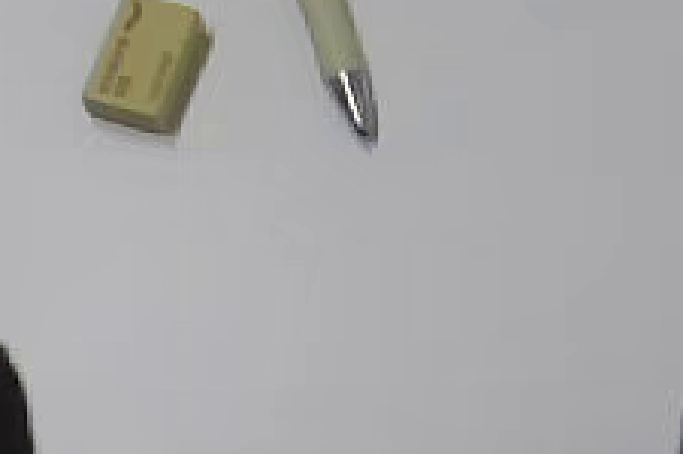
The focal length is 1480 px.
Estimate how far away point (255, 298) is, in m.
0.35
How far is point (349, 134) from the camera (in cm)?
37.1
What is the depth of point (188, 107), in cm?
37.6
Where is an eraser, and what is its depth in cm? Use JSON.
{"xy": [152, 52], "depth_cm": 37.0}
